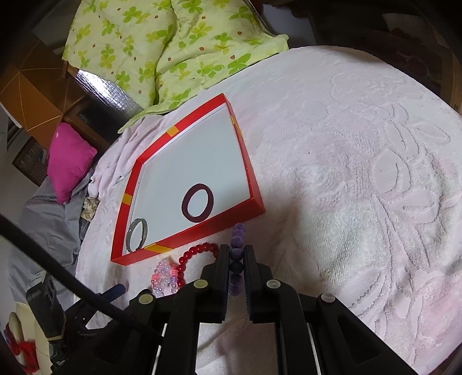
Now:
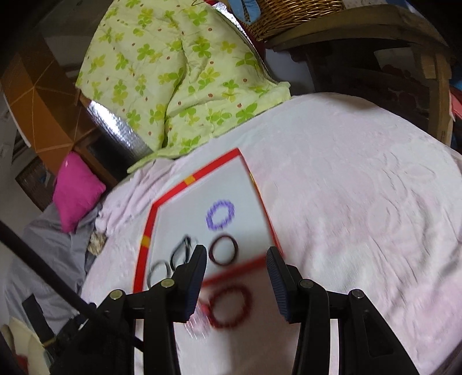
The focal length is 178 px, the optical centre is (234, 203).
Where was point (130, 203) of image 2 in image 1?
[119, 163]
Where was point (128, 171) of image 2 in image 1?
[119, 132]
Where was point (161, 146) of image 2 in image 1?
[152, 104]
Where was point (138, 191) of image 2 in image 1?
[126, 150]
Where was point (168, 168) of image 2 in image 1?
[157, 123]
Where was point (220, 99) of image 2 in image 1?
[212, 52]
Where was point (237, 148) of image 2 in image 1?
[222, 94]
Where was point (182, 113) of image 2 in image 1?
[172, 68]
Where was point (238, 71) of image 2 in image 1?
[231, 24]
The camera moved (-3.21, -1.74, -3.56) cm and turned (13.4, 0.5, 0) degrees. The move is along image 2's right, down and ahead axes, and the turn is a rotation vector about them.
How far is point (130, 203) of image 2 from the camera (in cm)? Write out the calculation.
In image 1: (119, 163)
Lens distortion: too large to triangulate
Depth by eye ≈ 57.9 cm
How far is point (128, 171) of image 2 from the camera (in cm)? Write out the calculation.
In image 1: (119, 132)
Lens distortion: too large to triangulate
Depth by eye ≈ 75.0 cm
